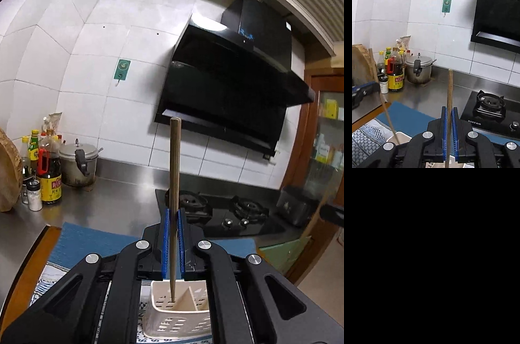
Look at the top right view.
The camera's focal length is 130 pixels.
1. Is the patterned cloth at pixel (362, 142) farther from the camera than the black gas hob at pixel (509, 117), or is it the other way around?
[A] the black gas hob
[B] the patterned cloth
A
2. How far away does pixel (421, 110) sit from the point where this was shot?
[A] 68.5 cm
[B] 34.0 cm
A
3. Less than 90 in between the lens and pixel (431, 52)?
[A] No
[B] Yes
B
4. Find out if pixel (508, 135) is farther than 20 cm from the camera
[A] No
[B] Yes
B
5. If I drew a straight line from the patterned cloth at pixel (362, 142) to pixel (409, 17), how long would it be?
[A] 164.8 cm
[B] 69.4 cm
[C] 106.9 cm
C
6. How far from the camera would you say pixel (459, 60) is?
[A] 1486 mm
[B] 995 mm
B
